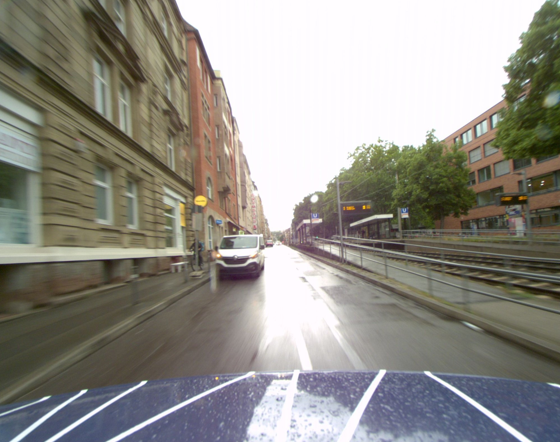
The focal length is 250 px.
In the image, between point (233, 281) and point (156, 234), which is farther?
point (156, 234)

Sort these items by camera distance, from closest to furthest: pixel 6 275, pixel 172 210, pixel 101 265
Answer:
pixel 6 275 → pixel 101 265 → pixel 172 210

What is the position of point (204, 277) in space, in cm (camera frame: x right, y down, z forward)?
(-314, 245, 1088)

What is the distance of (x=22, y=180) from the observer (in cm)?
640

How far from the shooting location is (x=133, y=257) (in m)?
9.76

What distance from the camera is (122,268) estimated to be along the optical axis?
9.00m

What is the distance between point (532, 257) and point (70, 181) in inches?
728

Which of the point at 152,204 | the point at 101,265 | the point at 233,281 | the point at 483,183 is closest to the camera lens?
the point at 101,265

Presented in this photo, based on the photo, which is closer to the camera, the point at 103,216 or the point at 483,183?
the point at 103,216

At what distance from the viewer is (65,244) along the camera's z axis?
21.7 ft

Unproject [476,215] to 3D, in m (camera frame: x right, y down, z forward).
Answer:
(29.13, -0.80, 35.78)

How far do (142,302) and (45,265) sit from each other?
2.16m

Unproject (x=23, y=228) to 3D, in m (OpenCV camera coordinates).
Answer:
(-5.81, 0.21, 6.24)

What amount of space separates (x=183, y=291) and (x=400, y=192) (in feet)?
97.0

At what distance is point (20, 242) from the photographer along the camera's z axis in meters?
6.15

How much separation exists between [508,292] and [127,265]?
37.4 ft

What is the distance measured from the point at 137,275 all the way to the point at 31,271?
15.8ft

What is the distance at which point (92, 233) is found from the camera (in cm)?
782

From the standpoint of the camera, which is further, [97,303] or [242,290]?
[242,290]

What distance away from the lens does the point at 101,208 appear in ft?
29.8

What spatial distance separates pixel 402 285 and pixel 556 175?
105 ft

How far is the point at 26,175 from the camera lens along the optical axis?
20.4 feet

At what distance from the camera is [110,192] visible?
30.4 ft
